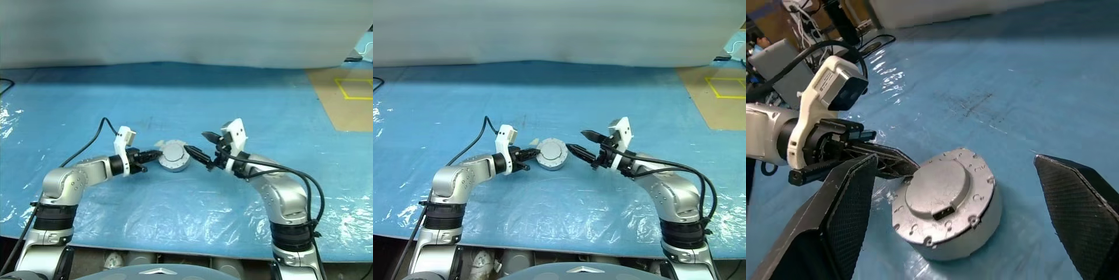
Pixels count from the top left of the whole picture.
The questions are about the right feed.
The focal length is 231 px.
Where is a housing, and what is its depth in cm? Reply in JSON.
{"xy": [947, 202], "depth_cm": 16.4}
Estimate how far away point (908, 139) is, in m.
0.330
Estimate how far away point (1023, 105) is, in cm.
28.5
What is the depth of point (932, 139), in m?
0.308
